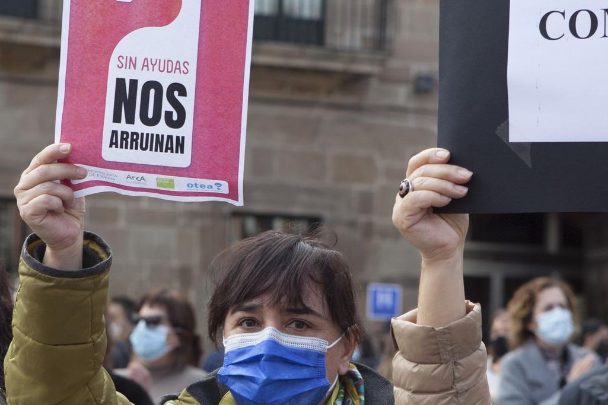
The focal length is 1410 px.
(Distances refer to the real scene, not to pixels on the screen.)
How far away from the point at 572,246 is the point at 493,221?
1155mm

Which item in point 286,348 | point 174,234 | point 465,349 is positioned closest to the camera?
point 465,349

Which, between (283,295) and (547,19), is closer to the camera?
(547,19)

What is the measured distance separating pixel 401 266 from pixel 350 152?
1426 mm

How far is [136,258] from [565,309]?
811cm

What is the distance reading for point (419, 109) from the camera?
53.7ft

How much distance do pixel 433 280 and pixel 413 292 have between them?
45.1 feet

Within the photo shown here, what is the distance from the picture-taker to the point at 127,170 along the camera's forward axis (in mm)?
2779

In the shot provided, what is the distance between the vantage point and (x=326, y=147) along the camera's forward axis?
52.7 ft

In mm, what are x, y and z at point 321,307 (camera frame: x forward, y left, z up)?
(3027, -38, -225)

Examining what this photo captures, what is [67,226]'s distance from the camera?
2671 mm

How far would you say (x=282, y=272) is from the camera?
2970 mm

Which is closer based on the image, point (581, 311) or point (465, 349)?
point (465, 349)

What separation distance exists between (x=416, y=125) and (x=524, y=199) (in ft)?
45.9

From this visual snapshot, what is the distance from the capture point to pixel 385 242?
633 inches

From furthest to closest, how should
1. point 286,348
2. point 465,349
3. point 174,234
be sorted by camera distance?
1. point 174,234
2. point 286,348
3. point 465,349

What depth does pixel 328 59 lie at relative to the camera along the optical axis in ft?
51.3

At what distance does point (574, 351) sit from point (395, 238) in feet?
27.6

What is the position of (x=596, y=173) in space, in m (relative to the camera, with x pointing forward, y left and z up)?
(2.43, -0.50, 0.05)

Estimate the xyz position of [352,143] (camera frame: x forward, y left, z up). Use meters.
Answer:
(16.15, -0.56, 0.67)

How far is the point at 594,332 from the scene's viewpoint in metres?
10.9

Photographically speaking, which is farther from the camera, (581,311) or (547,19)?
(581,311)

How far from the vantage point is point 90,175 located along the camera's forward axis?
2758 mm
